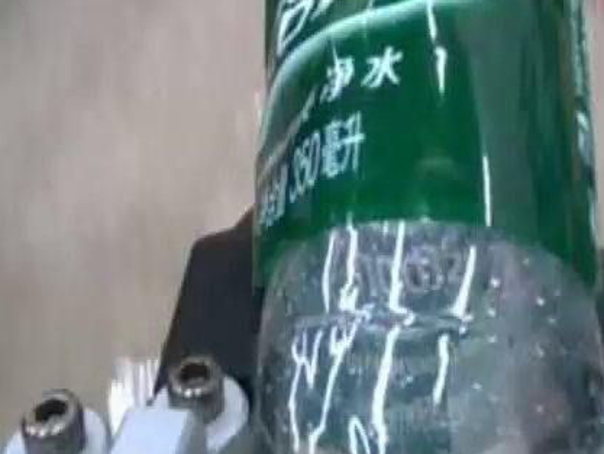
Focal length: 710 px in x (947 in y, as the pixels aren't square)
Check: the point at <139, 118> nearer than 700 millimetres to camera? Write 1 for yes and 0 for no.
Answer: 1
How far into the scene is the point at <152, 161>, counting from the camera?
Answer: approx. 314 millimetres
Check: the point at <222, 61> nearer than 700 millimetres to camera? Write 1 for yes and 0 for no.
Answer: 1
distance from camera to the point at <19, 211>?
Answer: approx. 312 millimetres
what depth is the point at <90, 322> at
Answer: approx. 279 millimetres
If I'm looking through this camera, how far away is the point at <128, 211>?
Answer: approx. 303 millimetres
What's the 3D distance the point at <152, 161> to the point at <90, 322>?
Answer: approx. 63 millimetres
